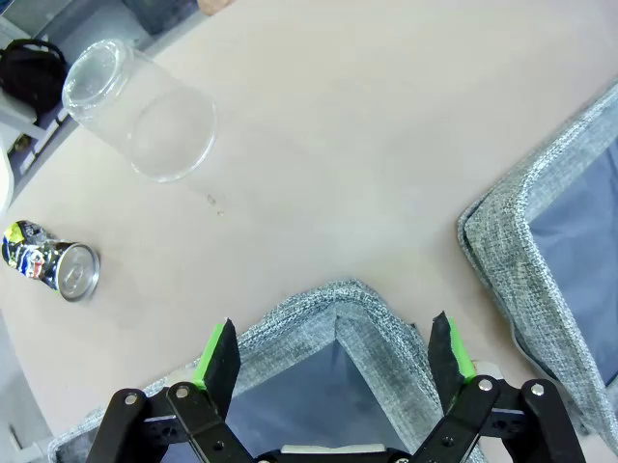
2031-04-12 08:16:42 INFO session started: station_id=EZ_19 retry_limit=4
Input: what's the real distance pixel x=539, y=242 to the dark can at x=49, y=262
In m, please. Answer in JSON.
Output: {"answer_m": 0.38}
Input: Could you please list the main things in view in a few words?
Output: Clear cup, can, two fabric bins, black gripper, table, black bag
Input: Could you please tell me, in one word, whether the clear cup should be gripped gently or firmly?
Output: Gently
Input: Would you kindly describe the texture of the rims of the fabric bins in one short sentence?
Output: The rims have a coarse, woven grey texture with lighter and darker flecks.
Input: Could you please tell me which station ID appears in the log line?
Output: The station ID is EZ_19
